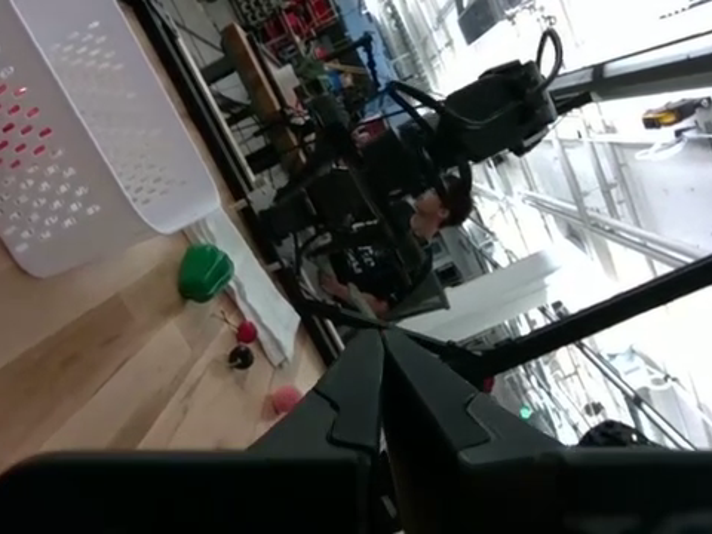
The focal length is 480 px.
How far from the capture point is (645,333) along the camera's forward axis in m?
4.183

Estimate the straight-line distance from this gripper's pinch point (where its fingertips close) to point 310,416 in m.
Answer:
0.046

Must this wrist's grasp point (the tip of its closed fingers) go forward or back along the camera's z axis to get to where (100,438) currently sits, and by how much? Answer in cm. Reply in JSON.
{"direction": "forward", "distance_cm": 15.9}

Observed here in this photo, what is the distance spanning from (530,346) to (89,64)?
0.683 meters

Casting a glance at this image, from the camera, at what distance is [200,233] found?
510mm

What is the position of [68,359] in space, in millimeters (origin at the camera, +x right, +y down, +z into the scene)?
(-166, 54, 272)

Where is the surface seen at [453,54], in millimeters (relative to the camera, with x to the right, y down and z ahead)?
(922, -2026, 4598)

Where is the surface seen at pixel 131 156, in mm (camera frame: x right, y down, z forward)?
(-177, -87, 373)

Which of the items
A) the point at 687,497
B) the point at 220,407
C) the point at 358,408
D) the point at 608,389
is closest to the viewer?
the point at 687,497

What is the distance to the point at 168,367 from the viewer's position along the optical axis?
1.193 ft

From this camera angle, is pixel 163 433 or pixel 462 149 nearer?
pixel 163 433

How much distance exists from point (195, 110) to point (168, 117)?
363 mm

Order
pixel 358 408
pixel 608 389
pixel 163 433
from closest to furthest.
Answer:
pixel 358 408, pixel 163 433, pixel 608 389

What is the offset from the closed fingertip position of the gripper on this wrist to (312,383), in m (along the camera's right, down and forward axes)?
(-0.070, 0.146, 0.573)

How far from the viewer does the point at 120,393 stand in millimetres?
300

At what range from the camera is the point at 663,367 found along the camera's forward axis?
4.115 meters

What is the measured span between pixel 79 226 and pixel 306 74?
2.170 metres

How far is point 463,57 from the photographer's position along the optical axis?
4562 millimetres

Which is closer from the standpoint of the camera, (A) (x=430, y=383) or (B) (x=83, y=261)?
(A) (x=430, y=383)

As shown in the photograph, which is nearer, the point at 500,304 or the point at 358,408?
the point at 358,408

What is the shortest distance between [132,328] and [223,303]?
0.559 ft

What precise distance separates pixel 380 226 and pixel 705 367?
4173 mm

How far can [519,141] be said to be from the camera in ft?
1.474

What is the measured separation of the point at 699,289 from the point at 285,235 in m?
0.621

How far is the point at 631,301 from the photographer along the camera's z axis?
28.64 inches

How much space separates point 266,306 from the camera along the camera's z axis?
1.953 ft

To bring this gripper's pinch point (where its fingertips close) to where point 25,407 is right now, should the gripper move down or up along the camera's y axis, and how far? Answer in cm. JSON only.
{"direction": "down", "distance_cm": 5.0}
